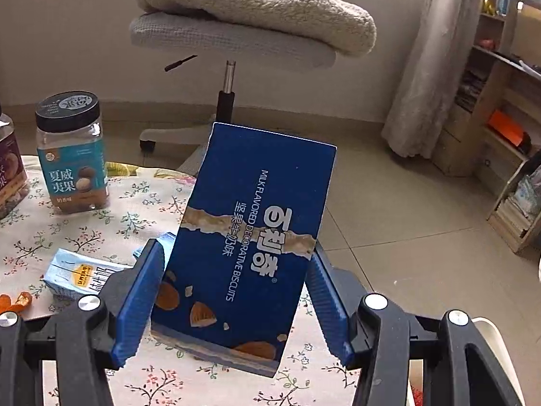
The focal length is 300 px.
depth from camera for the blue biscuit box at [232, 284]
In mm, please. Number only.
102
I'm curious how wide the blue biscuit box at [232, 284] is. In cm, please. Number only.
5.1
